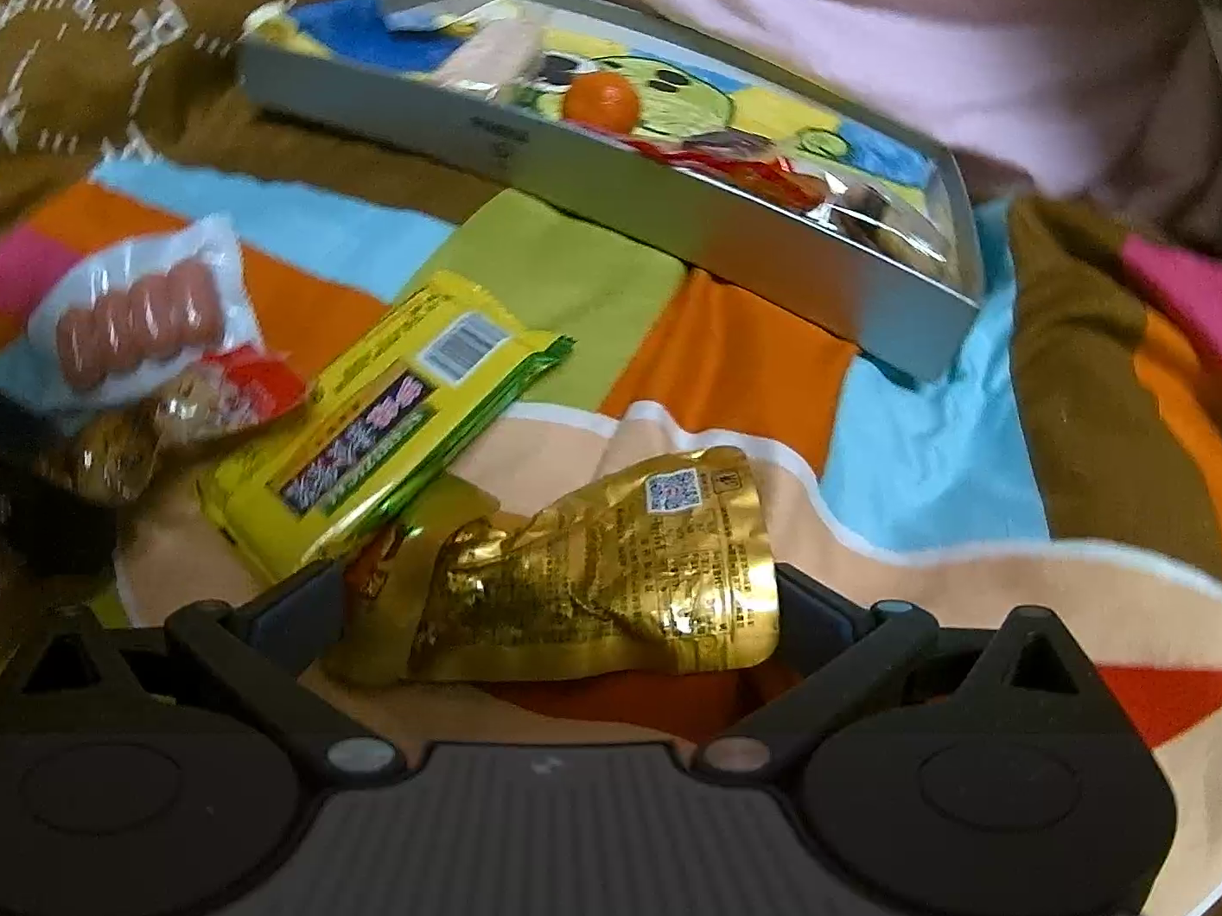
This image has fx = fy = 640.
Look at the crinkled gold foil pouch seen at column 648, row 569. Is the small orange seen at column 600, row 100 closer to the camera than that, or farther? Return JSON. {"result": "farther"}
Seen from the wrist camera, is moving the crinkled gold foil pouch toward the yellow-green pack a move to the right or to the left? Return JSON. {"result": "left"}
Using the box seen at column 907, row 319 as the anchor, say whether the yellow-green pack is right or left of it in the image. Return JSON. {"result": "left"}
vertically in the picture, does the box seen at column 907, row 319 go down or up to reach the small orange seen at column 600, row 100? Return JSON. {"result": "up"}
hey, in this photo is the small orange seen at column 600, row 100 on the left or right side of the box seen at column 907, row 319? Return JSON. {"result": "left"}
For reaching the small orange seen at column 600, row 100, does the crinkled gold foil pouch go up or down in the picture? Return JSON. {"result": "up"}
